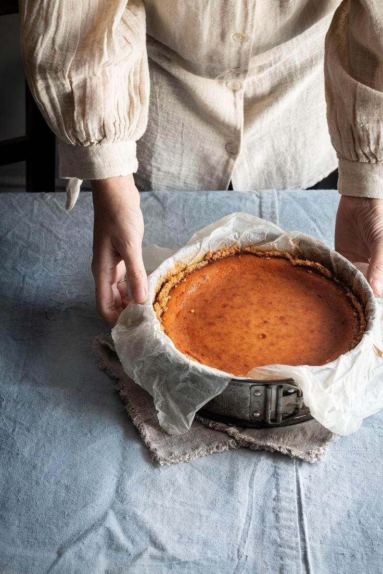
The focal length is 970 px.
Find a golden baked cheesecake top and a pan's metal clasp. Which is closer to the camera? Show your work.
Golden baked cheesecake top: at (259, 311), depth ≈ 105.6 cm
Pan's metal clasp: at (275, 401), depth ≈ 95.3 cm
Compare the depths: 95.3 < 105.6
Answer: pan's metal clasp
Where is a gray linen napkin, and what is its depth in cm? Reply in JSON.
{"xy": [205, 429], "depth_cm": 98.5}
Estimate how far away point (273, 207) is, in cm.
128.7
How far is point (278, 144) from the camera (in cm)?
137.9
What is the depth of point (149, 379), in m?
0.983
